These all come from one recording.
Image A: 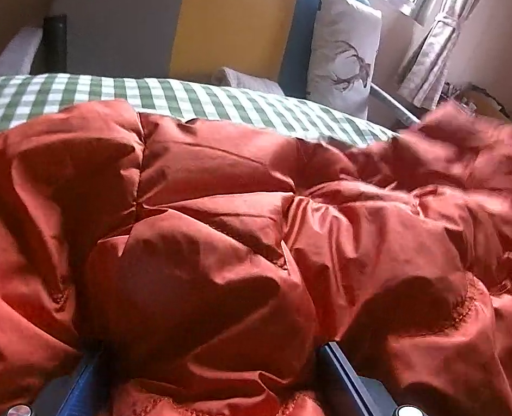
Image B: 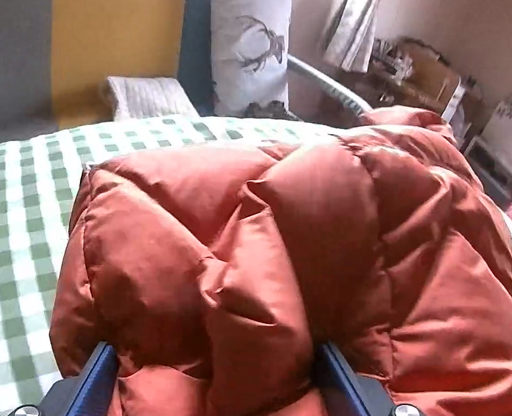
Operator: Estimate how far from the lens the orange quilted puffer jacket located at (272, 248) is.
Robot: 9.9 cm
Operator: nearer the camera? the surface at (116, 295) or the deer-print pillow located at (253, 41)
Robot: the surface at (116, 295)
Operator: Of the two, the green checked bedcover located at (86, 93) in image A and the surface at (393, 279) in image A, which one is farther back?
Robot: the green checked bedcover located at (86, 93) in image A
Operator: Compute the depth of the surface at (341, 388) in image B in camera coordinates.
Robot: 8.3 cm
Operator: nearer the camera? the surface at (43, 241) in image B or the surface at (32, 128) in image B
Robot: the surface at (43, 241) in image B
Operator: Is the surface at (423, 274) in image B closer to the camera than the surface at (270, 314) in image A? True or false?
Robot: false
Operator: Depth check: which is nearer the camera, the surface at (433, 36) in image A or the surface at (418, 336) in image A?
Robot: the surface at (418, 336) in image A
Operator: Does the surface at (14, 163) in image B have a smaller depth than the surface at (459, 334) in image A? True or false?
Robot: false
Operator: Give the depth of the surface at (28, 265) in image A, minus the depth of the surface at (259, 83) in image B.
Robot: -89.2 cm
